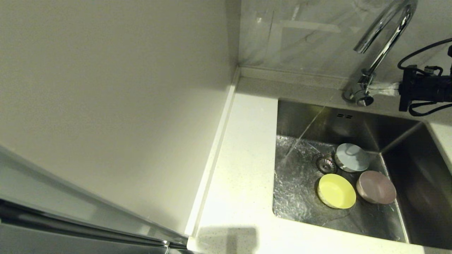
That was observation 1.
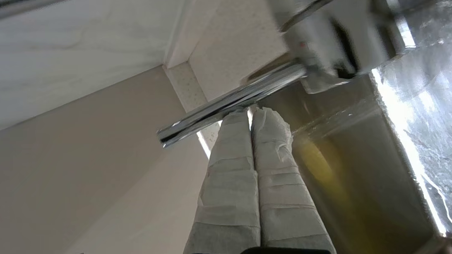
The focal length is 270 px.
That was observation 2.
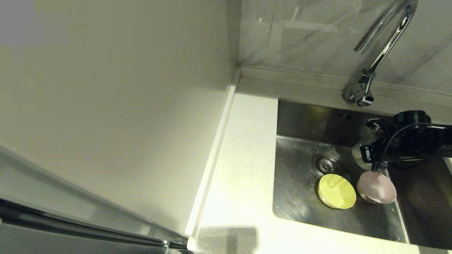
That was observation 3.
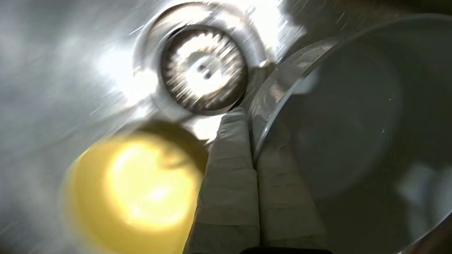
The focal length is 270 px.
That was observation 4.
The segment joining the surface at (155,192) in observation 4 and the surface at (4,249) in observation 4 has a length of 19 centimeters.
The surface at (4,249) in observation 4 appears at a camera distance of 29 centimeters.
